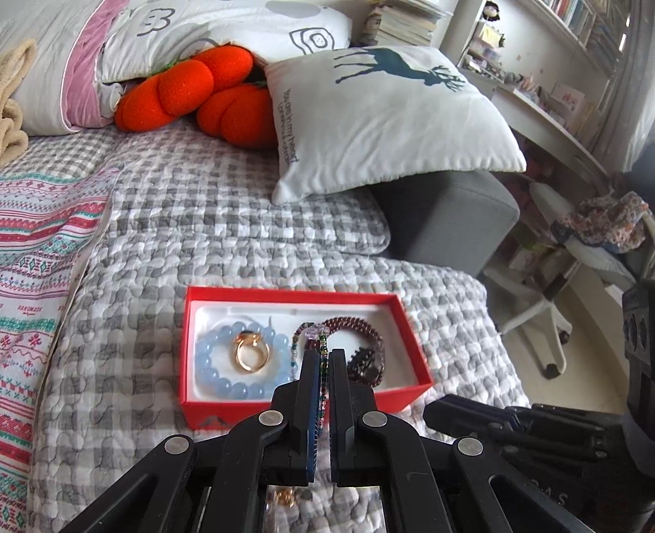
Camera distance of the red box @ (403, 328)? 0.254m
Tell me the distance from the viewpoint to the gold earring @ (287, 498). 0.172m
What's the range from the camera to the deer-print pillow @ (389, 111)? 0.386m
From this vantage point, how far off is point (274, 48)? 0.559m
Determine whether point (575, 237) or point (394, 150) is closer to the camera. Point (394, 150)
